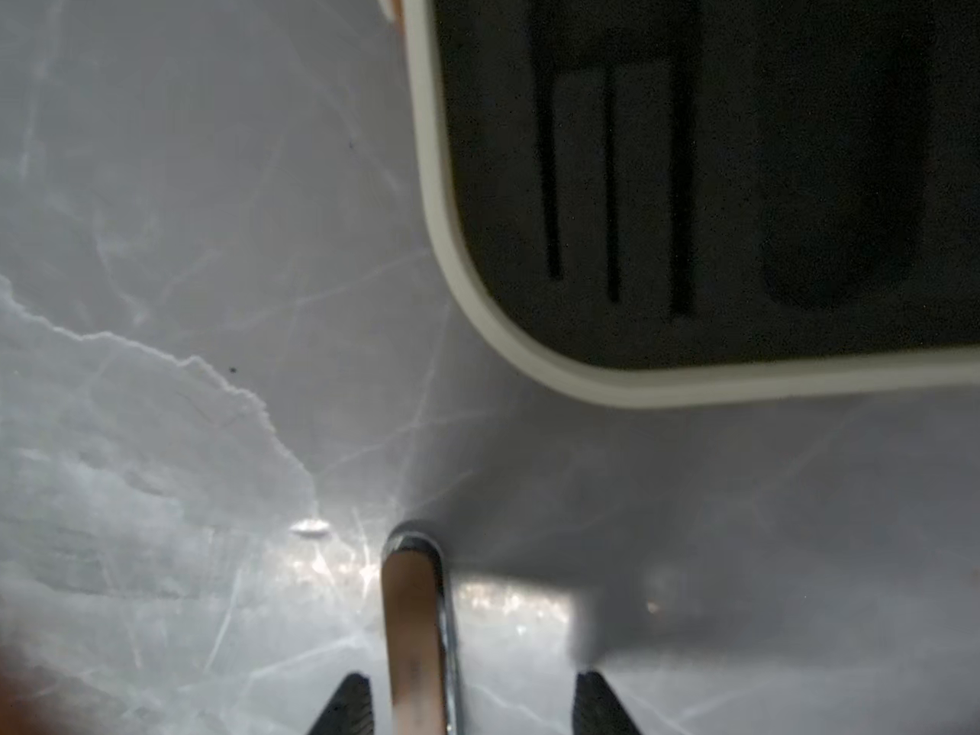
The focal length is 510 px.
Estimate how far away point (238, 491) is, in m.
0.102
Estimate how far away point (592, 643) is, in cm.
10.2
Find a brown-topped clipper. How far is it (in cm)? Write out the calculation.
Pixel: (415, 662)
Endpoints: (389, 676), (460, 671)
Size in pixels = sqrt((460 - 389)^2 + (676 - 671)^2) = 71 px
Physical size ≈ 1.5 cm
Depth = focal length * physical size / size in pixels = 510 * 1.5 / 71 = 10.8 cm
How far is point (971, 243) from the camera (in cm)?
6.4
